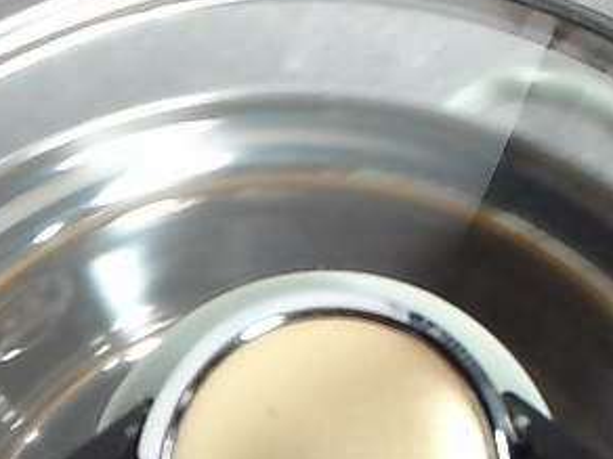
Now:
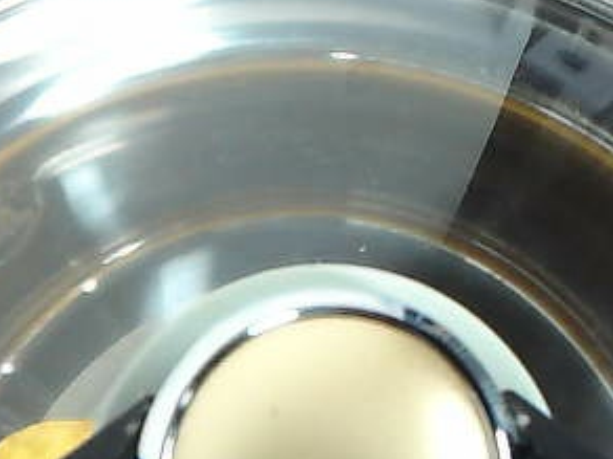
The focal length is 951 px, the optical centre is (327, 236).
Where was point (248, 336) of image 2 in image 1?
moved
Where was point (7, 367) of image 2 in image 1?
[32, 436]
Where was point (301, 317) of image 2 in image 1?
moved
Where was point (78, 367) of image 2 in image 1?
hidden
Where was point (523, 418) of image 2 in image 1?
on the gripper
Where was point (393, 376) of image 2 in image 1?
moved
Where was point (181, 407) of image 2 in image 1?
moved
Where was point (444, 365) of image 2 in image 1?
moved
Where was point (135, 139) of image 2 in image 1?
[152, 239]
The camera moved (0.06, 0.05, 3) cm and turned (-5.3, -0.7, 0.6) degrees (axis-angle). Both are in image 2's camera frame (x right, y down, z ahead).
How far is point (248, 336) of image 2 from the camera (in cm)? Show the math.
Same point in image 1: it moved, so can't triangulate
Depth by eye ~ 10.9 cm
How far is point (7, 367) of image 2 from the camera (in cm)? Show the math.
Same point in image 1: (32, 436)
Lens distortion: small
Without the rotation = (32, 436) rotated by (5.3, 0.7, -0.6) degrees = (51, 348)
Shift in x = 51 - 7 = 44 px
Pixels from centre = 51 - 327 = -276 px
Depth = (focal length * move right - pixels from centre * move ahead) / shift = (951 * 0.06 - (-276) * 3) / 44 = (57.06 - (-828)) / 44 = 885.06 / 44 = 20.1 cm
